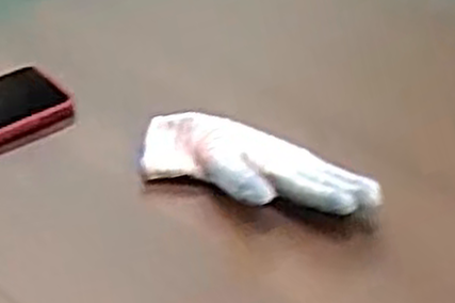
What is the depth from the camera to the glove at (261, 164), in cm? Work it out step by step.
Edge pixels: (142, 139), (382, 197)
Physical size across the view: about 19.9 cm
Size in pixels = sqrt((382 - 142)^2 + (197 - 139)^2) = 247 px
Focal length: about 830 px
Distance = focal length * physical size / size in pixels = 830 * 19.9 / 247 = 66.9 cm
